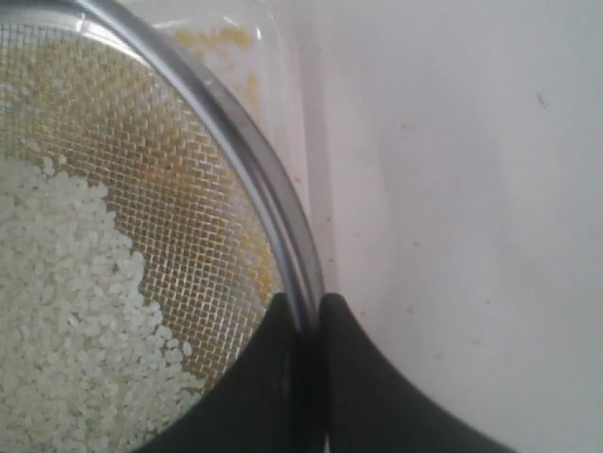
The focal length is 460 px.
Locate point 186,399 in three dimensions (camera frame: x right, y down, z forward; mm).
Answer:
(-37, 62, 151)

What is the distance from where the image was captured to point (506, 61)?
0.164m

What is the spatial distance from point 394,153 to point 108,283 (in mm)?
109

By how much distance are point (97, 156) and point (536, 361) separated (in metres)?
0.164

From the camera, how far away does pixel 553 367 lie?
0.162 meters

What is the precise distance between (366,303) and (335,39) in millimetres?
99

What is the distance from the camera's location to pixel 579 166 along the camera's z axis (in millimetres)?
160

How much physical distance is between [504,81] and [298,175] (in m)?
0.080

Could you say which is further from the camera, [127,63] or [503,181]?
[503,181]

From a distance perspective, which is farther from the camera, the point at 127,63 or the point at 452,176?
the point at 452,176

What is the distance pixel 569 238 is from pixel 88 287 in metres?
0.164

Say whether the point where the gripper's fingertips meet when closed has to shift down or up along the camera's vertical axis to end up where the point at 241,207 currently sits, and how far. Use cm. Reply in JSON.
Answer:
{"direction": "up", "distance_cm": 3.4}

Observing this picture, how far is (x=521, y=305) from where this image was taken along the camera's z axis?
16.4 centimetres

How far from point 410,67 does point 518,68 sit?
37 mm

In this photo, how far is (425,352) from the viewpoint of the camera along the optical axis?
169mm

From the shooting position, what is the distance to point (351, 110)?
17.3cm

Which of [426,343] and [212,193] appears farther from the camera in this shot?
[426,343]

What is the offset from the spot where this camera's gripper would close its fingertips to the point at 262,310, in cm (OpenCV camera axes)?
(-1.3, -0.3, 2.1)

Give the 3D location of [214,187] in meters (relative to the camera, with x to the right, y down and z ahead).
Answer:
(-0.026, -0.007, 0.142)

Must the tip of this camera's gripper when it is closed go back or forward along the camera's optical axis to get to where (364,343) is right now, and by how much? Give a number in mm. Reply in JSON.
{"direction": "back", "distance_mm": 28}

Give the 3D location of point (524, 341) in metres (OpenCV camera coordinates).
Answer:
(0.078, 0.046, 0.164)

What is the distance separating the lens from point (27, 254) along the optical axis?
0.158 m

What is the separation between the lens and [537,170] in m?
0.162

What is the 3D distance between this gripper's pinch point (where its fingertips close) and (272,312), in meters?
0.021

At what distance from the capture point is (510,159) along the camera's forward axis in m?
0.164
